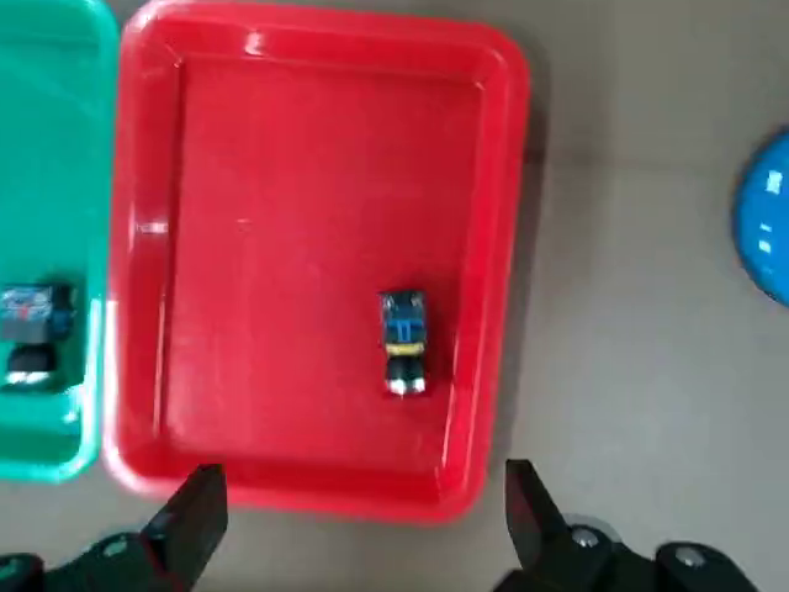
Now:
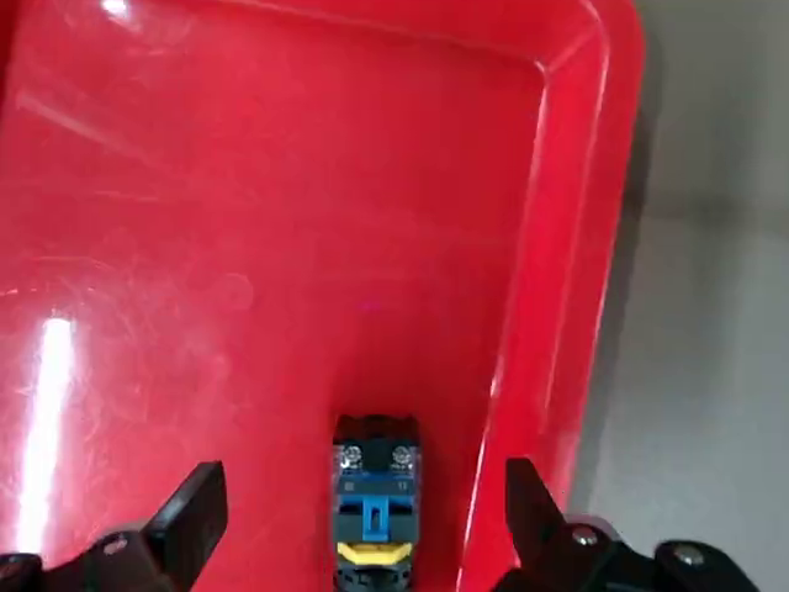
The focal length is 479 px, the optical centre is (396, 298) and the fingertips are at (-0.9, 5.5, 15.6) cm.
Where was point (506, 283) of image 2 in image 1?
[466, 212]
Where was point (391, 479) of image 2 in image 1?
[410, 310]
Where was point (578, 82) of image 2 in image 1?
[498, 96]
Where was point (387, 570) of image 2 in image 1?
[411, 356]
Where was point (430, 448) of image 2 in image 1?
[432, 305]
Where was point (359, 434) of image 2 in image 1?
[392, 292]
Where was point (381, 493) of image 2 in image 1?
[405, 318]
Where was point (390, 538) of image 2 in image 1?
[412, 340]
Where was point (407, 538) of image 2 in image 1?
[420, 340]
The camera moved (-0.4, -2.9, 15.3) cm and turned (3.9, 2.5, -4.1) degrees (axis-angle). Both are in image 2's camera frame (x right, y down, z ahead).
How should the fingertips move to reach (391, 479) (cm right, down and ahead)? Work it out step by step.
Match in image 1: (410, 310)
Lens distortion: small
With the camera's turn undone = (410, 310) rotated by (-3.9, -2.5, 4.1) degrees = (387, 343)
Parallax in y = 343 - 479 = -136 px
Pixels from centre = 343 - 298 = 45 px
Depth = (focal length * move down - pixels from centre * move ahead) / parallax = (479 * (-2.9) - 45 * 15.3) / (-136) = (-1389.1 - 688.5) / (-136) = -2077.6 / (-136) = 15.3 cm
Right of the camera = (x - centre x) * depth / focal length = (391 - 396) * 15.3 / 479 = -0.2 cm
Down from the camera = (y - centre y) * depth / focal length = (479 - 298) * 15.3 / 479 = 5.8 cm
Offset = (right, down, depth) - fingertips = (-0.2, 5.8, 15.3) - (-0.9, 5.5, 15.6) = (0.7, 0.3, -0.3) cm
Between the fingers? yes
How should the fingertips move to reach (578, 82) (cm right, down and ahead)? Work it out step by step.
Match in image 1: (498, 96)
Lens distortion: small
With the camera's turn undone = (498, 96) rotated by (-3.9, -2.5, 4.1) degrees = (487, 142)
Parallax in x = 487 - 578 = -91 px
Pixels from centre = 487 - 396 = 91 px
Depth = (focal length * move right - pixels from centre * move ahead) / parallax = (479 * (-0.4) - 91 * 15.3) / (-91) = (-191.6 - 1392.3) / (-91) = -1583.9 / (-91) = 17.4 cm
Right of the camera = (x - centre x) * depth / focal length = (578 - 396) * 17.4 / 479 = 6.6 cm
Down from the camera = (y - centre y) * depth / focal length = (82 - 298) * 17.4 / 479 = -7.8 cm
Offset = (right, down, depth) - fingertips = (6.6, -7.8, 17.4) - (-0.9, 5.5, 15.6) = (7.5, -13.3, 1.8) cm
Between the fingers? no
